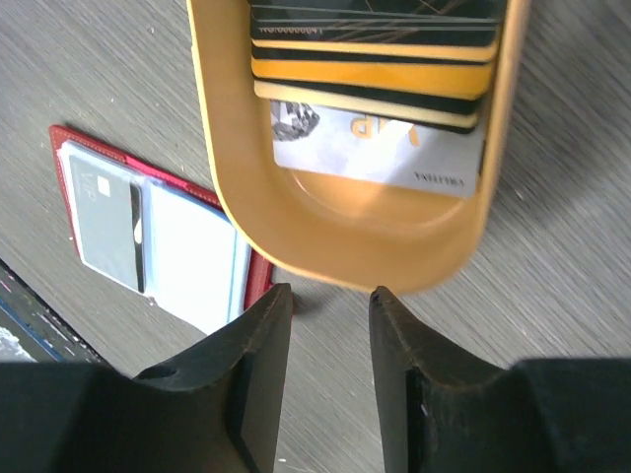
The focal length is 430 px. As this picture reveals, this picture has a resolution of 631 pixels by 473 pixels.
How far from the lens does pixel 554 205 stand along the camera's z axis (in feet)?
0.50

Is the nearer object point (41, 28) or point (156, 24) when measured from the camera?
point (156, 24)

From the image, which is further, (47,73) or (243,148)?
(47,73)

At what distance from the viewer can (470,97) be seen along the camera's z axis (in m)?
0.13

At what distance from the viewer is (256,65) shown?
0.533 ft

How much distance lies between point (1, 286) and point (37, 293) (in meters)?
0.06

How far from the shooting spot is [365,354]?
23.6cm

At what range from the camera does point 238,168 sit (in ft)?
0.57

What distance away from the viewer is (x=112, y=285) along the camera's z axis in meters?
0.33

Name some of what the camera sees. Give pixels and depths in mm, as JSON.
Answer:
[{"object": "tray wall", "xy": [356, 262], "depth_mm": 169}]

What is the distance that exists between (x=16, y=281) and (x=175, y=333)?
19.9cm

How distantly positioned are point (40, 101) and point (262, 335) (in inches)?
9.93

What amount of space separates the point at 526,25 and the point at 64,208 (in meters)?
0.31

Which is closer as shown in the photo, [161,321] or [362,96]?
[362,96]

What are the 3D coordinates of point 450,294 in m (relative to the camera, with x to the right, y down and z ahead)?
(0.062, 0.027, 0.193)

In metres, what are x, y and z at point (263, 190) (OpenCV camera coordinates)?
(-0.022, -0.019, 0.183)

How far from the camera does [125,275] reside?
0.960 feet

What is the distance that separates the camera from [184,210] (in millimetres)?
238
